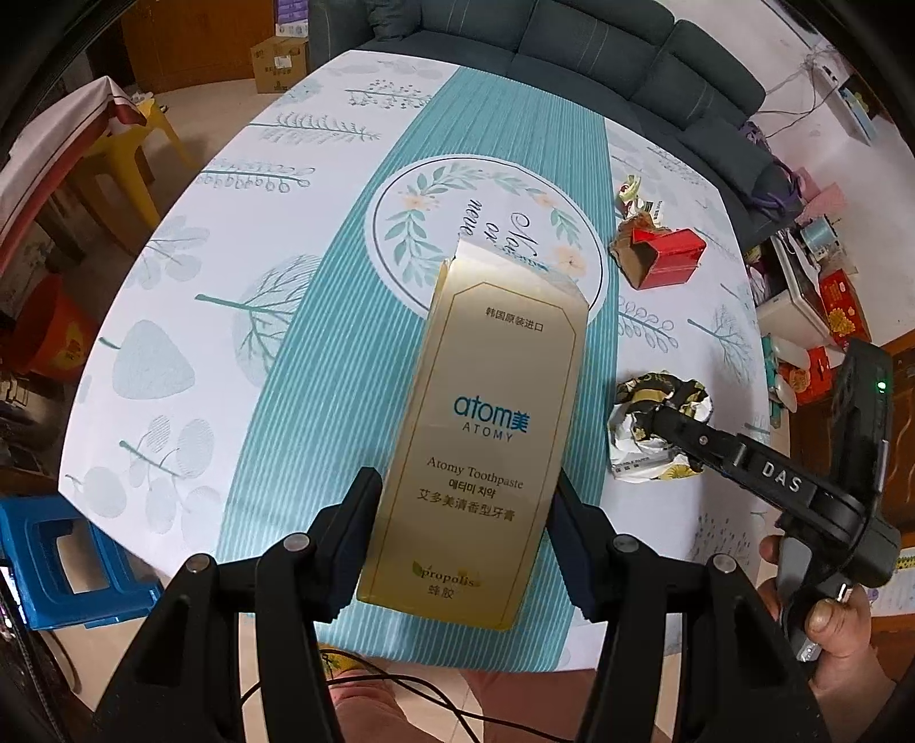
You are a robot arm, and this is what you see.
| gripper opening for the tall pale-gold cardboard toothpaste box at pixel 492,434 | 4.9 centimetres. |
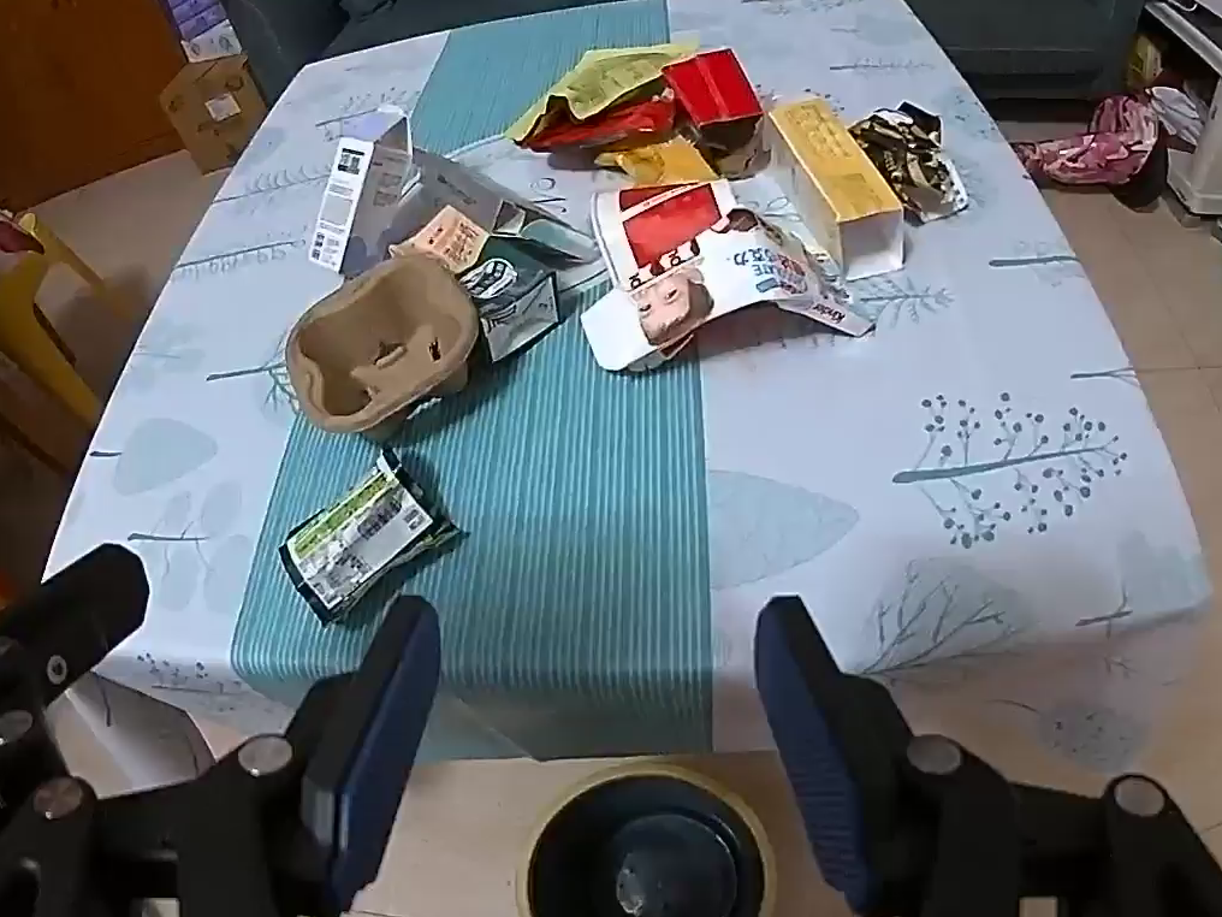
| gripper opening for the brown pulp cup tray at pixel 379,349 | 10.2 centimetres. |
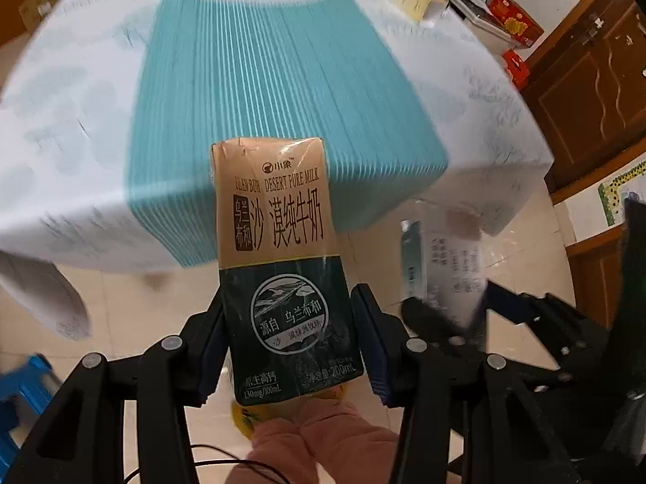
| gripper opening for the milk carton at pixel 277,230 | 4.5 centimetres. |
